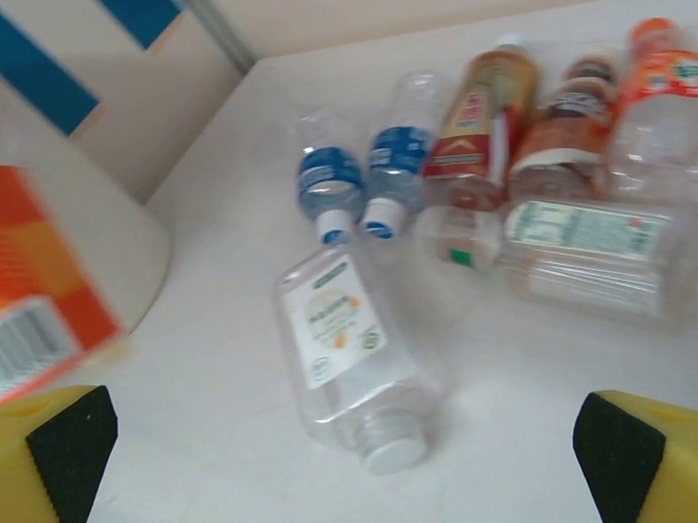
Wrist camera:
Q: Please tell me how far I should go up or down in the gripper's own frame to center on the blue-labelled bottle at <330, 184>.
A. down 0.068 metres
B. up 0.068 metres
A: A. down 0.068 metres
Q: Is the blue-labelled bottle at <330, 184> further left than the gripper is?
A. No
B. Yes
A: B. Yes
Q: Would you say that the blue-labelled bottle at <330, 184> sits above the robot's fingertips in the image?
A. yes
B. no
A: A. yes
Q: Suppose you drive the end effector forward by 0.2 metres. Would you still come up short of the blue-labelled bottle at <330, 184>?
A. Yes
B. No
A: A. Yes
